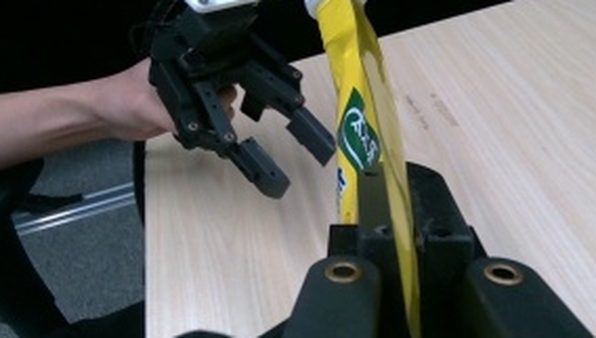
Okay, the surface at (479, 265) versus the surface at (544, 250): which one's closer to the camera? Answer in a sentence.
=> The surface at (479, 265) sits closer.
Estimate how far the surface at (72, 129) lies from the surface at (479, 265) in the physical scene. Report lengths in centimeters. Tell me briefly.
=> Around 38.0 cm, point to point.
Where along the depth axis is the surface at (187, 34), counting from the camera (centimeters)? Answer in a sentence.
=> I'd estimate 29.8 cm.
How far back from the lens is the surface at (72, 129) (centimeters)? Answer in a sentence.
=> The surface at (72, 129) sits about 38.5 cm away.
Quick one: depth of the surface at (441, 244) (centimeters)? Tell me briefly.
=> Somewhere near 7.2 cm.
